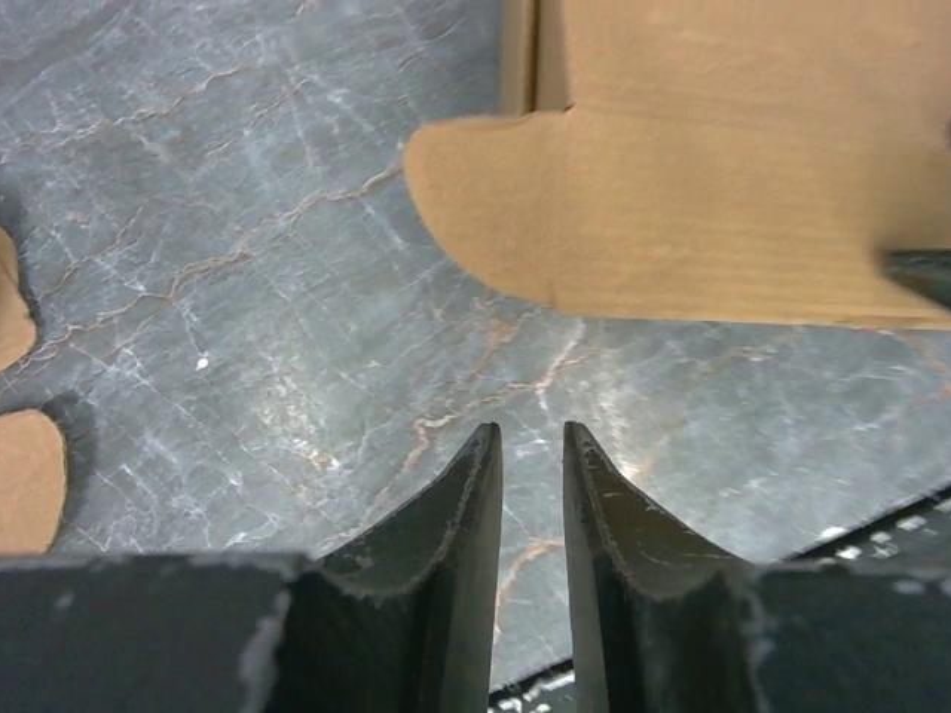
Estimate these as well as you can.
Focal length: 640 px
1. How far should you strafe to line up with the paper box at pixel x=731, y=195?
5.1 cm right
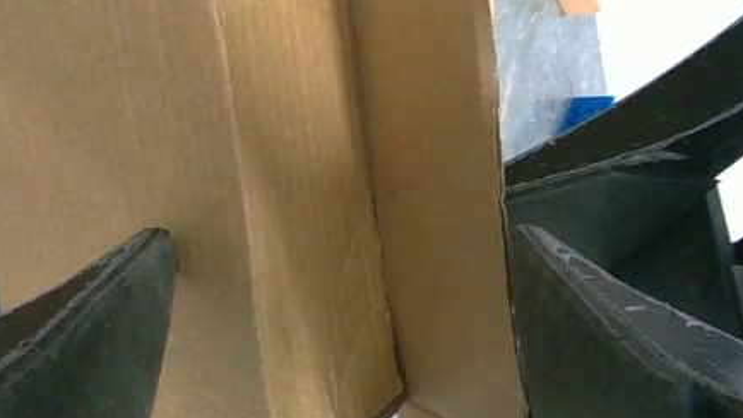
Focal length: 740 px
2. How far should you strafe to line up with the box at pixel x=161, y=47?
3.3 cm left
